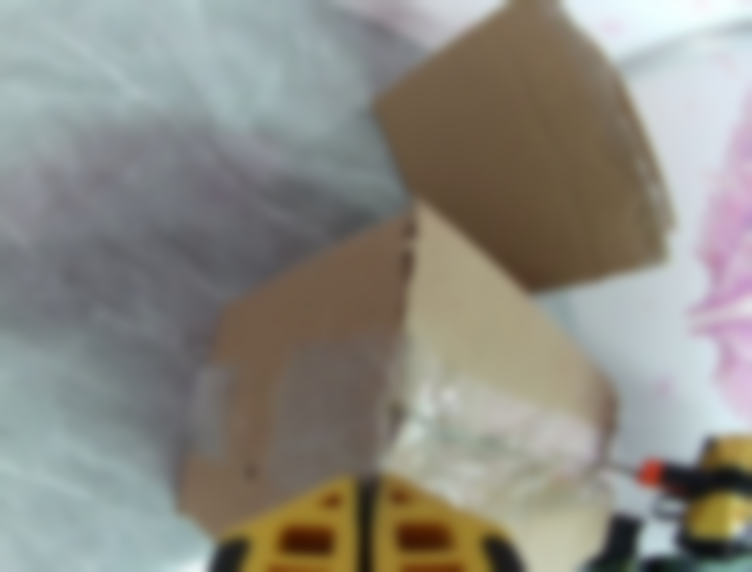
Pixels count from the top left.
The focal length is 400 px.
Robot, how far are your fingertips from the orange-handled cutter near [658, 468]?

19.6 centimeters

